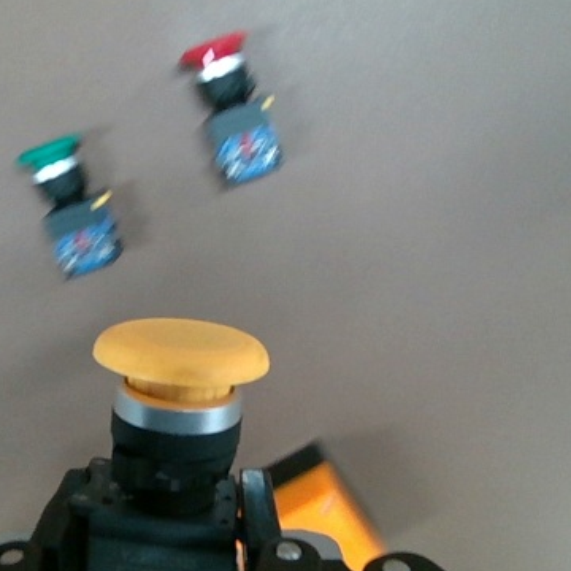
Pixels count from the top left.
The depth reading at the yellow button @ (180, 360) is 5 in.
